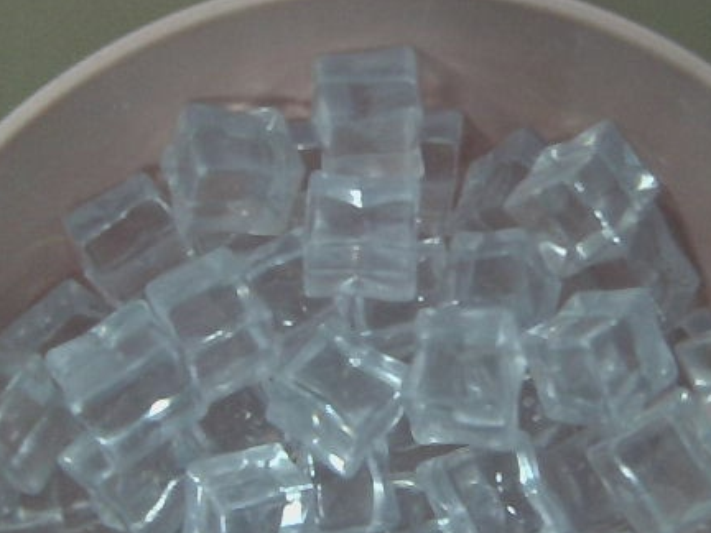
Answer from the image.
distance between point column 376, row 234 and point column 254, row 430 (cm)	5.1
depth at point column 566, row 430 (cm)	16.5
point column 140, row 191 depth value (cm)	17.1
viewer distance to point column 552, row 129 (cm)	17.2
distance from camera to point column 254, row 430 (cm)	17.1
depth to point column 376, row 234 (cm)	16.6
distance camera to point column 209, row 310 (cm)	16.8
